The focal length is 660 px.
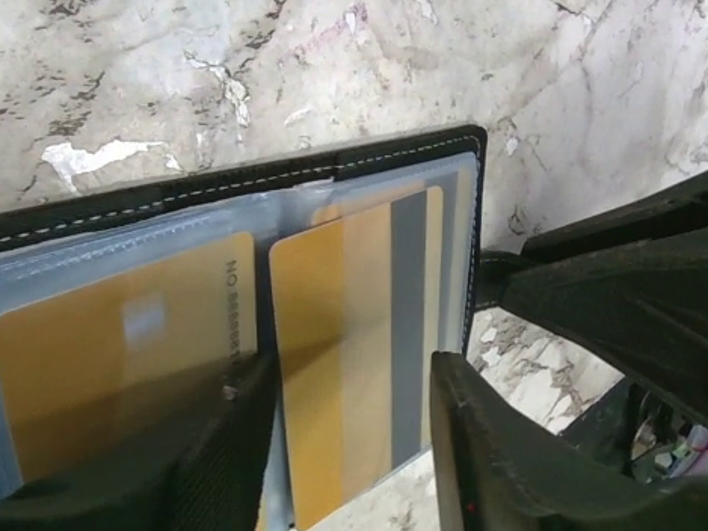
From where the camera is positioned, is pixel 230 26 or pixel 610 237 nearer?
pixel 230 26

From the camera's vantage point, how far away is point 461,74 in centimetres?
17.6

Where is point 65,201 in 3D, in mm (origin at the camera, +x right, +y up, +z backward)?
(-49, 11, -114)

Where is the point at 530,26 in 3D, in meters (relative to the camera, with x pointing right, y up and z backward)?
(0.052, 0.070, -0.191)

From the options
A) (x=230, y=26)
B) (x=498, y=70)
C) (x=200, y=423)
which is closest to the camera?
(x=200, y=423)

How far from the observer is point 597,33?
21.7cm

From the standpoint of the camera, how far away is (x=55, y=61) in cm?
10.7

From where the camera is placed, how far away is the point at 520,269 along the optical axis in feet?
0.659

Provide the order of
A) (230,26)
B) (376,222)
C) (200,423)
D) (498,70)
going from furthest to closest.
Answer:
(498,70) > (376,222) > (230,26) > (200,423)

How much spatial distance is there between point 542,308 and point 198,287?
11.0 centimetres

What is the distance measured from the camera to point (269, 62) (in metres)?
0.134

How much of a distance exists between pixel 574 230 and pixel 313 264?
0.299ft

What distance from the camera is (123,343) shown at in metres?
0.118

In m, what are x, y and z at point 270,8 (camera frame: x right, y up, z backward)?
(-0.016, 0.051, -0.131)

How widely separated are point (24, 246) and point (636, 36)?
0.218 m

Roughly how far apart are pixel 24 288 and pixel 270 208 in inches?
1.98

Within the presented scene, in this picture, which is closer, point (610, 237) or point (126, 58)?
point (126, 58)

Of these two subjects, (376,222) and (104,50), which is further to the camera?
(376,222)

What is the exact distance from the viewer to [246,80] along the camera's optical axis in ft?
0.434

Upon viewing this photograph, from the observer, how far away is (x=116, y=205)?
11.8 centimetres

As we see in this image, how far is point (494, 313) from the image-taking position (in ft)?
0.749

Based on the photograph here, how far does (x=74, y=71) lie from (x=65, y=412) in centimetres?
5.7

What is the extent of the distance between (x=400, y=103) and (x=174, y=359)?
83 millimetres
